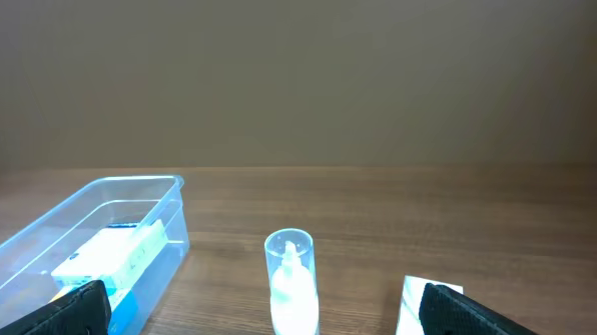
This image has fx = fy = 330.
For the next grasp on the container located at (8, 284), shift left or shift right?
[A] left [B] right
[A]
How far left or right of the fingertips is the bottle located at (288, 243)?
9 millimeters to the right
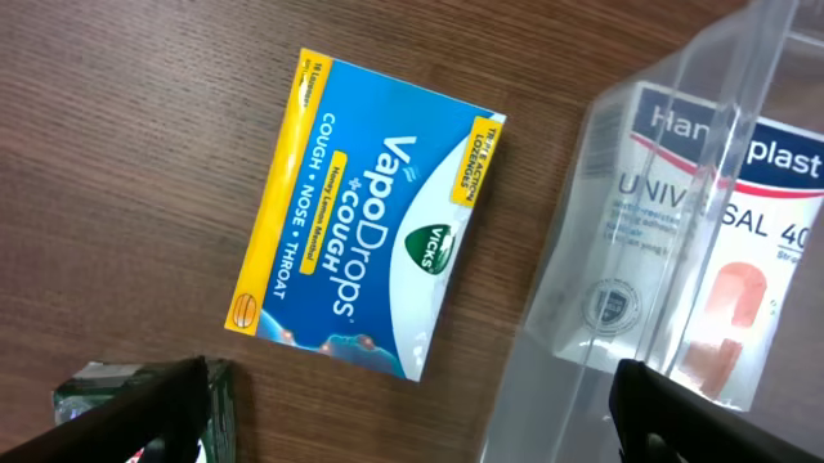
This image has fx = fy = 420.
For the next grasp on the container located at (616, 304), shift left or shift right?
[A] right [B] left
[A]
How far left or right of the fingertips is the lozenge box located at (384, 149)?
10 millimeters to the left
